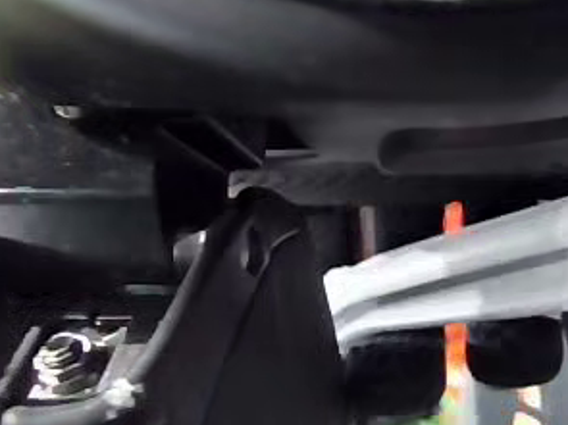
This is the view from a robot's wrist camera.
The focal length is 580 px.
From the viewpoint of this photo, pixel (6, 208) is 2.8 inches away.
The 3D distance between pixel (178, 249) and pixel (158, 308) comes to 0.3 inches.
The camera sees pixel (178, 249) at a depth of 2.6 inches.
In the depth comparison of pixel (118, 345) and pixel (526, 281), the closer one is pixel (118, 345).
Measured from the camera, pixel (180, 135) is 2.6 inches away.
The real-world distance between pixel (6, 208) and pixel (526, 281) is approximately 2.8 inches.
